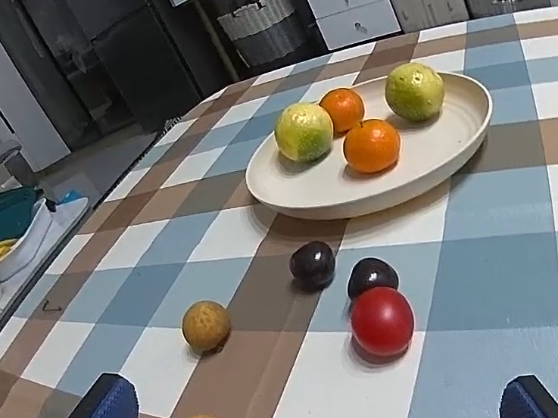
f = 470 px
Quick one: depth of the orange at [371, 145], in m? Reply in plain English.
The orange at [371, 145] is at a depth of 0.314 m.
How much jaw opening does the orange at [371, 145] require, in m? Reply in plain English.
To fit around the orange at [371, 145], the fingers should spread 0.039 m.
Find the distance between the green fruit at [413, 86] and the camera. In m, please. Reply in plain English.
In this image, the depth of the green fruit at [413, 86] is roughly 0.335 m.
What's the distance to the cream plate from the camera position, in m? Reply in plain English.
From where the picture was taken, the cream plate is about 0.363 m away.
